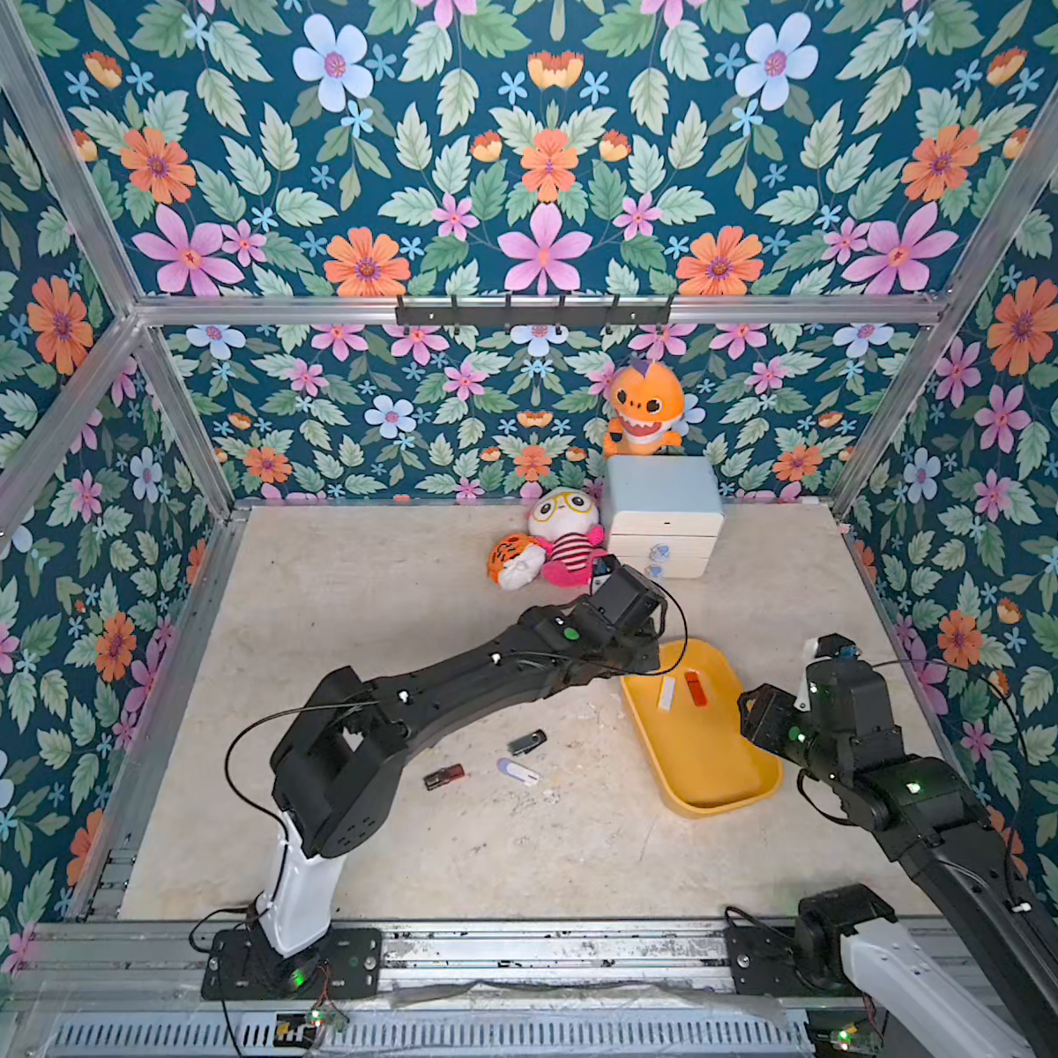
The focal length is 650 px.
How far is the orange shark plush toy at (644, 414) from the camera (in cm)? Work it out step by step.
Endpoints: (644, 371), (644, 456)
Real span: about 13.7 cm
Apparent span = 456 - 371 = 85 px
Depth = focal length * real span / apparent span = 650 * 13.7 / 85 = 104.8 cm
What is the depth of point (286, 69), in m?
0.73
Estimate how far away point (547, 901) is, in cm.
80.2
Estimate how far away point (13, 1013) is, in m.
0.73
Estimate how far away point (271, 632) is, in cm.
105.2
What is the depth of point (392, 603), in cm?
109.5
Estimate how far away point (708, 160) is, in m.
0.81
